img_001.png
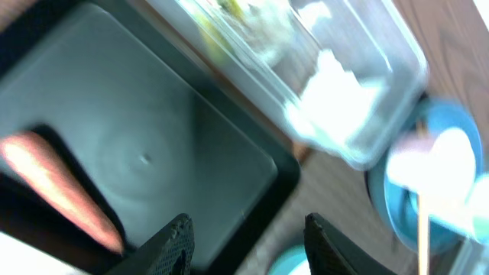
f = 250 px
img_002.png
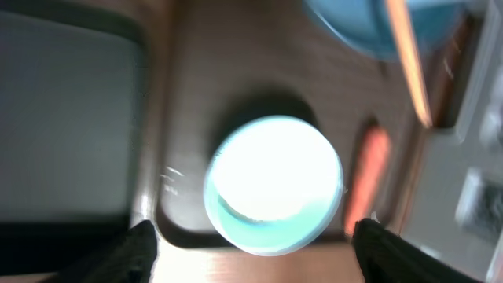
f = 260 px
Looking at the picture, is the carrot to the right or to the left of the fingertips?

Right

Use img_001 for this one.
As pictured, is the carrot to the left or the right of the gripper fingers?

Left

